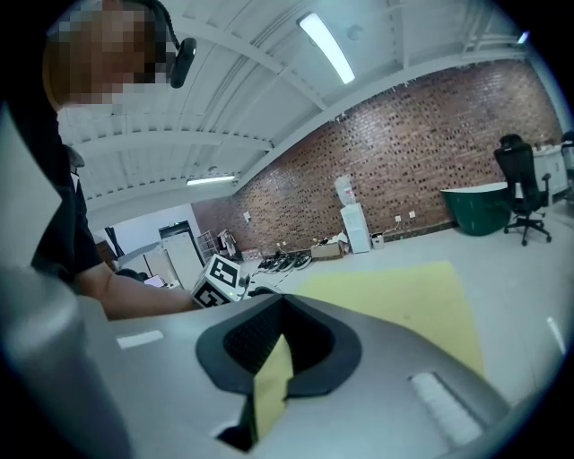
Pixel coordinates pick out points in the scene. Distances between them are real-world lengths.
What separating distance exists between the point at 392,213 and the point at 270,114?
277.7 cm

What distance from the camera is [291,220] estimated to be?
3.30 metres

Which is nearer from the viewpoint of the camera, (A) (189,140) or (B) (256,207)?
(A) (189,140)

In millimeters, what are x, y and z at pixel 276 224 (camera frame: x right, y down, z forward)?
(-239, -89, 3663)

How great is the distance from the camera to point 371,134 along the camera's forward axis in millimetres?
1733

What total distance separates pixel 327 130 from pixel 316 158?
1.889 ft

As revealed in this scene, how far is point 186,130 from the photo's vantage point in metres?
1.54

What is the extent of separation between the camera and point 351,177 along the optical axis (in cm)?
219.6

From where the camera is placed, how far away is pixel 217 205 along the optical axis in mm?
5470

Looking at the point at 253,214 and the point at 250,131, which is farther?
the point at 253,214

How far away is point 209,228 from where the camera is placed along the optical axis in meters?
6.87

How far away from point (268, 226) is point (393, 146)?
3.39m

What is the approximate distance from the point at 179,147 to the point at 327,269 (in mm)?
3342

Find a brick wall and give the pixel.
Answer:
[430, 170]

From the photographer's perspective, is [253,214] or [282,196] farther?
[253,214]

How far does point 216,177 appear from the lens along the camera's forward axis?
2797mm

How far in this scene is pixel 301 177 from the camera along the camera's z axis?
2789mm

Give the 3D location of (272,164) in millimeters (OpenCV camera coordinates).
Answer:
(-326, -1562, 3136)
